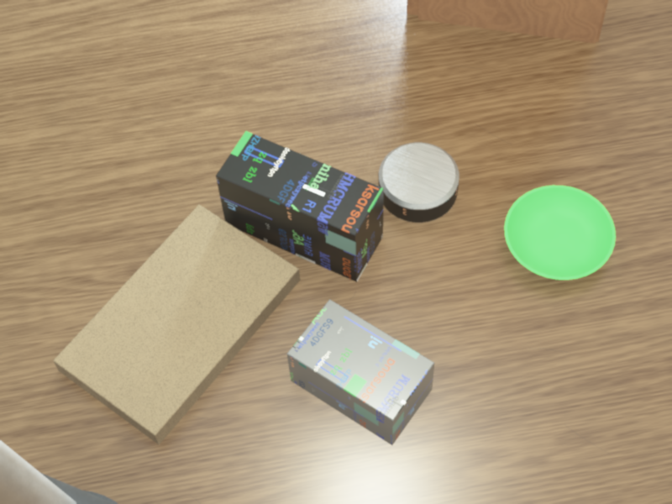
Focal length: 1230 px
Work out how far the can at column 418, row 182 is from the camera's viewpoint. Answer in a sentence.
The can at column 418, row 182 sits 1.29 meters from the camera.

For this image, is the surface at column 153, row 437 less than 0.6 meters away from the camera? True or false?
false

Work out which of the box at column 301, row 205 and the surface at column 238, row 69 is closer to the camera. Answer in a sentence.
Out of the box at column 301, row 205 and the surface at column 238, row 69, closest to the camera is the box at column 301, row 205.

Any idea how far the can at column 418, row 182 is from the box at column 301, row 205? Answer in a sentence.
Between the can at column 418, row 182 and the box at column 301, row 205, the distance is 0.15 meters.

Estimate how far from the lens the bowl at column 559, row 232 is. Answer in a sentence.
In this image, the depth of the bowl at column 559, row 232 is roughly 1.29 meters.

